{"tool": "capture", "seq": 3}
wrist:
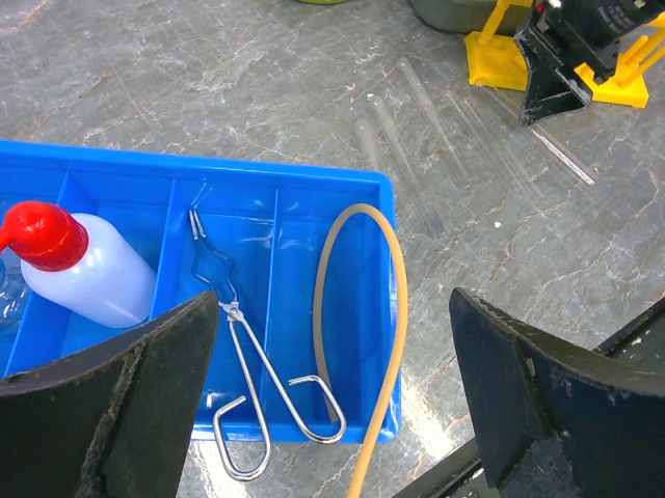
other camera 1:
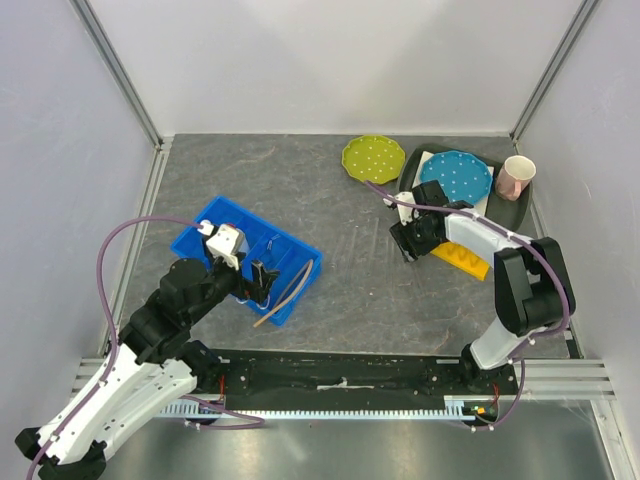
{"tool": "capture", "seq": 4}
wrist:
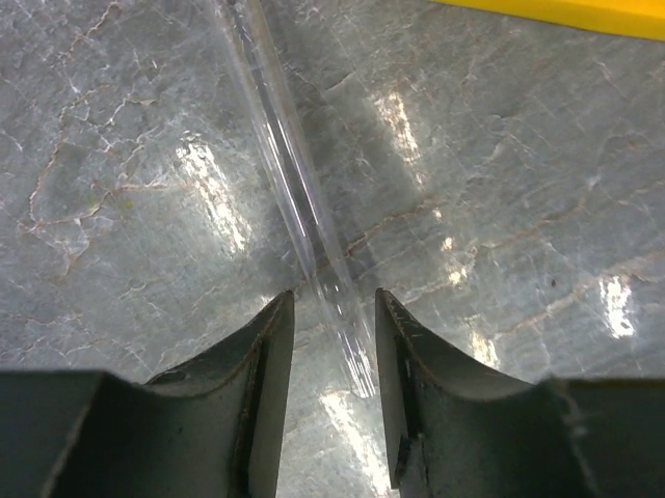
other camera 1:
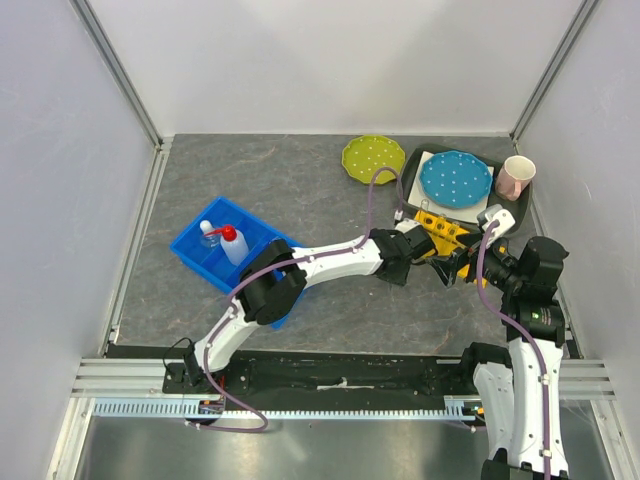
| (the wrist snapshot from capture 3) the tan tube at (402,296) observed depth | 10.8in |
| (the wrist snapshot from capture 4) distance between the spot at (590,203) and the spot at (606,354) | 2.8in |
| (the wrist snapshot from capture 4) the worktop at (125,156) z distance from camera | 5.2in |
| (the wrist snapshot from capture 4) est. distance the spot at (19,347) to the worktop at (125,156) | 3.7in |
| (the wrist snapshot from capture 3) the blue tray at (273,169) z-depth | 12.4in |
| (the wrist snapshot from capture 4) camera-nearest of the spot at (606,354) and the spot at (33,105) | The spot at (33,105) |
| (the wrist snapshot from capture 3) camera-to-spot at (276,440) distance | 9.8in |
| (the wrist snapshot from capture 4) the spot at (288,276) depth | 6.0in |
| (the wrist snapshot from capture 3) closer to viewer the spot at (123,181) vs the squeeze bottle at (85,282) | The squeeze bottle at (85,282) |
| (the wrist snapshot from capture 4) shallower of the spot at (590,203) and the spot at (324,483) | The spot at (590,203) |
